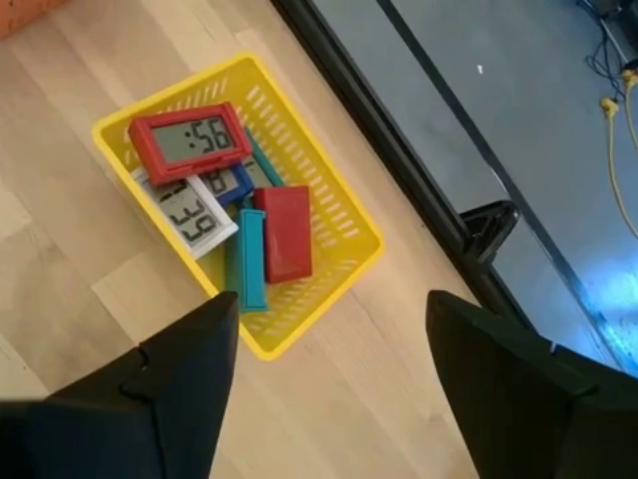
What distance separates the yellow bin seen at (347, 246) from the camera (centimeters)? 29.7cm
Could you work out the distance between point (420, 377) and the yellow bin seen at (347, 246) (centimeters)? 13.1cm
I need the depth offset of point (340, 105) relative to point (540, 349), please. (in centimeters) 29.0cm
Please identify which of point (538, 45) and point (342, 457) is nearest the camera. Point (342, 457)
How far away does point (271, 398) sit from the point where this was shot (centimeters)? 28.4cm
